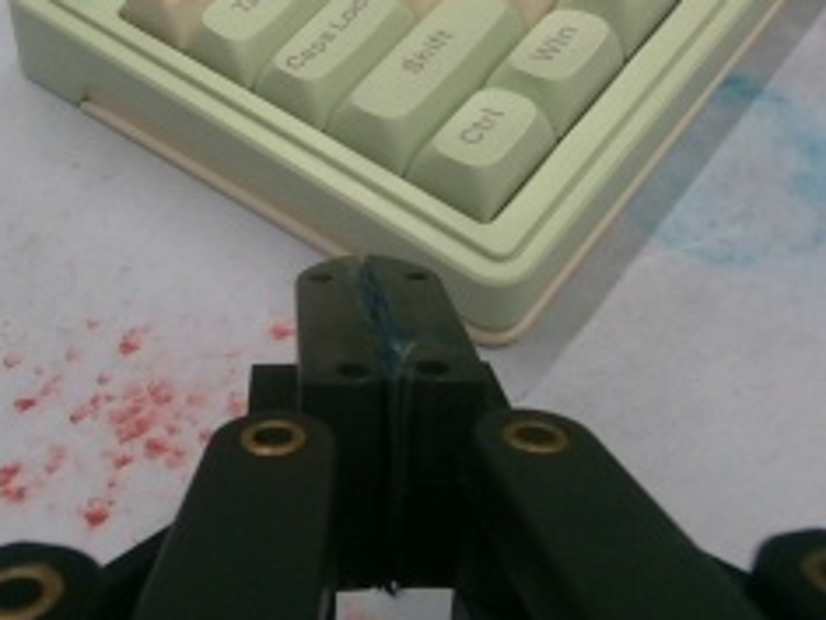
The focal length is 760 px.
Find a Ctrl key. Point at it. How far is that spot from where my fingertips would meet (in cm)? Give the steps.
Where the fingertips would meet: at (356, 339), depth ≈ 10.8 cm
Ctrl key: at (481, 134), depth ≈ 13.2 cm
Forward = object depth - fingertip depth = 13.2 - 10.8 = 2.4 cm
Right of the fingertips ≈ 2.3 cm
Down from the fingertips ≈ -3.7 cm
Distance = sqrt(forward^2 + right^2 + down^2) = sqrt(2.4^2 + 2.3^2 + (-3.7)^2) = 5.0 cm
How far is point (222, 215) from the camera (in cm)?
17.0
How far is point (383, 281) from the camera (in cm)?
10.6
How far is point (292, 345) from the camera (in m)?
0.153
